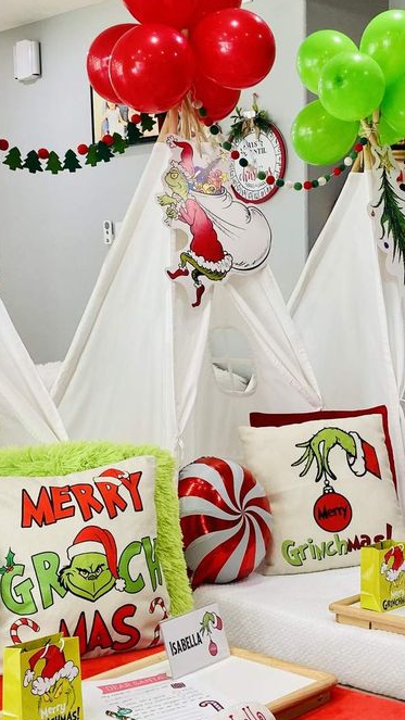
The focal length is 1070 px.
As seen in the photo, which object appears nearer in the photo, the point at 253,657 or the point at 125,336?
the point at 253,657

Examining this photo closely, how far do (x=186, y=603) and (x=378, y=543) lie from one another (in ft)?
1.74

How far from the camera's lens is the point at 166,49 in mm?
3100

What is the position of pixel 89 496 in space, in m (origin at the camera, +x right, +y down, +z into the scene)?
(-0.27, 0.33, 2.56)

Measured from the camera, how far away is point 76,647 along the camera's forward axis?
209 cm

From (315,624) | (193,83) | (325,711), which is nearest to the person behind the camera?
(325,711)

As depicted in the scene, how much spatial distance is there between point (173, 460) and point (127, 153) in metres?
4.64

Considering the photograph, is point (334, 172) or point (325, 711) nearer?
point (325, 711)

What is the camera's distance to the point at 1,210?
8181 millimetres

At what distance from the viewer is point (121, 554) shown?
2526mm

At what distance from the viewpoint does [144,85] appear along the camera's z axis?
3.14 metres

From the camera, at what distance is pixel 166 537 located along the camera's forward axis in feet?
8.93

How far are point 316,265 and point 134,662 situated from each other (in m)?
2.09

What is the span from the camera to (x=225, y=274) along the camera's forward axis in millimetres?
3514

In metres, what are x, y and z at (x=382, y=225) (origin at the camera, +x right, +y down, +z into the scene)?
(0.66, -0.49, 3.89)

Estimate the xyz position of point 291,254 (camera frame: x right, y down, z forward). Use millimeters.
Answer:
(505, -596, 6051)

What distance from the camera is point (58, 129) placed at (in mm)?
7628

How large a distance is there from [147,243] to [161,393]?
49 cm

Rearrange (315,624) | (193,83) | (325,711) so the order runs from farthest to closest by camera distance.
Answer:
(193,83) > (315,624) > (325,711)

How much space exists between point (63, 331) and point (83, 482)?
17.1 feet

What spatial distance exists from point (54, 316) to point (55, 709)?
19.2ft

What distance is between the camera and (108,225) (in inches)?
284

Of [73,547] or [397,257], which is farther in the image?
[397,257]
